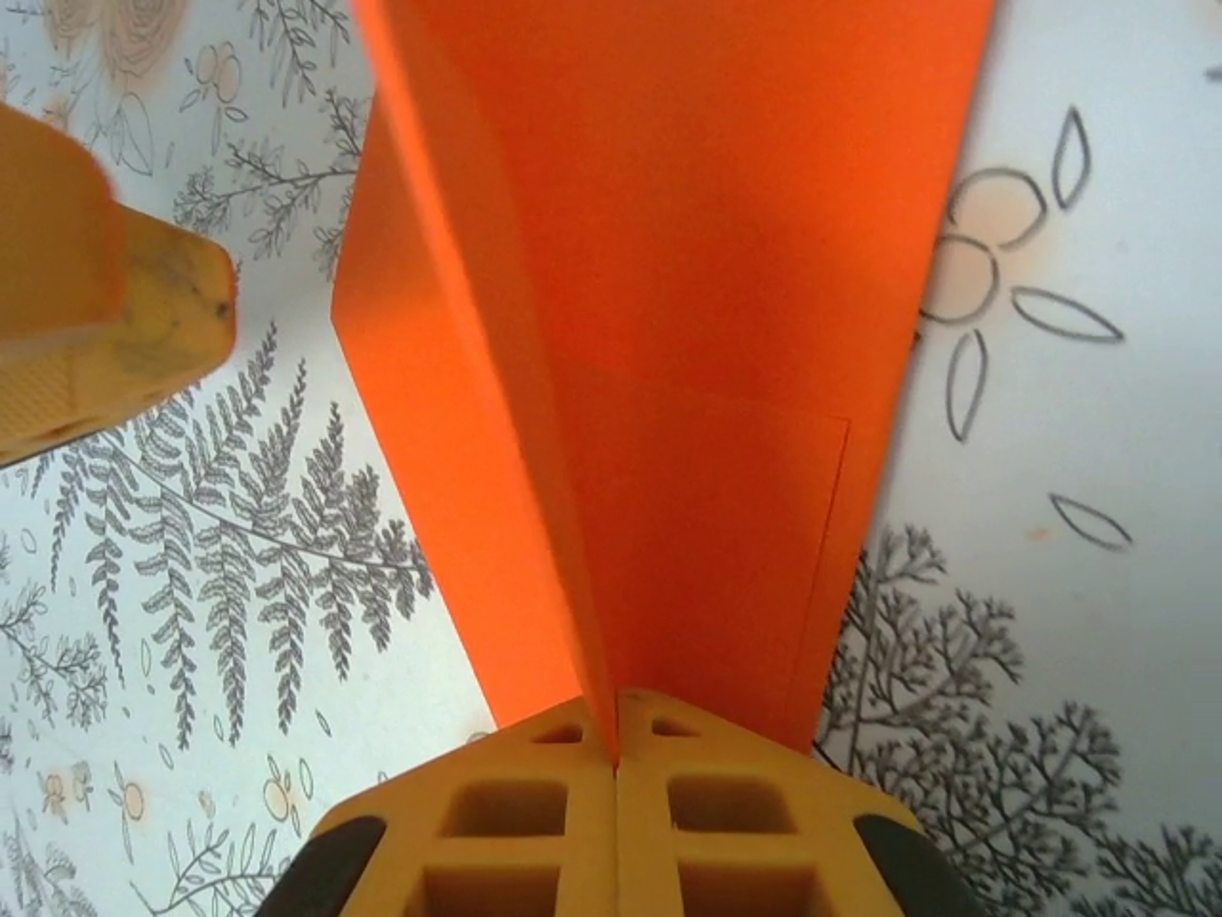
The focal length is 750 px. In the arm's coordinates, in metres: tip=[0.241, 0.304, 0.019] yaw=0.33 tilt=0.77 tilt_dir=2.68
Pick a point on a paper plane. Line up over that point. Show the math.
Paper plane: at (707, 287)
Going straight down, the gripper lands at: (639, 721)
Error right in the image ~ 0.013 m
Error up in the image ~ 0.054 m
Image right, in the arm's axes = (cos(yaw), sin(yaw)) = (cos(0.33), sin(0.33)) = (0.946, 0.324)
Image up, in the arm's axes = (-sin(yaw), cos(yaw)) = (-0.324, 0.946)
Move = error right * image right + error up * image up = 0.013 * (0.946, 0.324) + 0.054 * (-0.324, 0.946) = (-0.005, 0.055) m
New position = tip + move = (0.241, 0.304) + (-0.005, 0.055) = (0.236, 0.359) m
Distance to move = sqrt((-0.005)**2 + 0.055**2) = 0.055 m
Lined up to begin with (within 0.02 m)? 0.055 >= 0.02, so no
